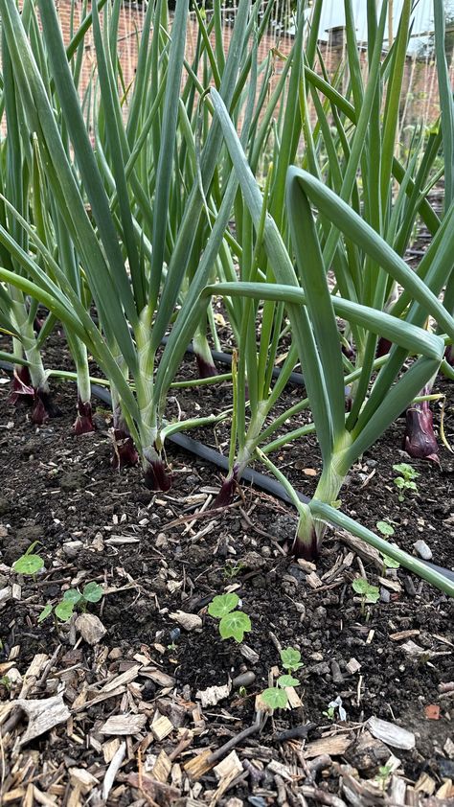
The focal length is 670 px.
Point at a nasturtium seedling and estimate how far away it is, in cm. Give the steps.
Location: (73, 602)
Opposite edges: (38, 619), (102, 587)
Size in the image = sqrt((102 - 38)^2 + (619 - 587)^2) = 72 px
Physical size ≈ 6.0 cm
Distance = focal length * physical size / size in the image = 670 * 6.0 / 72 = 55.8 cm
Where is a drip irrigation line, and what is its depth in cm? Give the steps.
Location: (216, 457)
Opposite edges: (92, 390), (306, 503)
Size in the image = sqrt((306 - 92)^2 + (503 - 390)^2) = 242 px
Physical size ≈ 26.6 cm
Distance = focal length * physical size / size in the image = 670 * 26.6 / 242 = 73.6 cm
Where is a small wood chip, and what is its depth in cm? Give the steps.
Location: (42, 716)
Opposite edges: (19, 742), (63, 703)
Size in the image = sqrt((63 - 19)^2 + (742 - 703)^2) = 59 px
Physical size ≈ 4.4 cm
Distance = focal length * physical size / size in the image = 670 * 4.4 / 59 = 50.0 cm
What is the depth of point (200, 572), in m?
0.606
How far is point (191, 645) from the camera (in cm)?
54.8
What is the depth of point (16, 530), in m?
0.664
